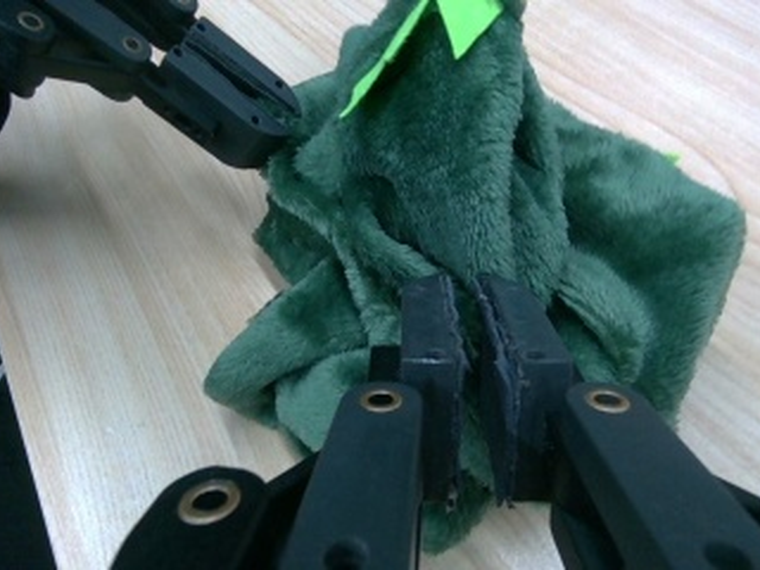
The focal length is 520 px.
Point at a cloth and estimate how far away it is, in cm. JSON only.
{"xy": [457, 181], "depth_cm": 11.0}
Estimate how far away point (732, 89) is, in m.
0.219
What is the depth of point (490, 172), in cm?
10.8
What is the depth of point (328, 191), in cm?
14.9
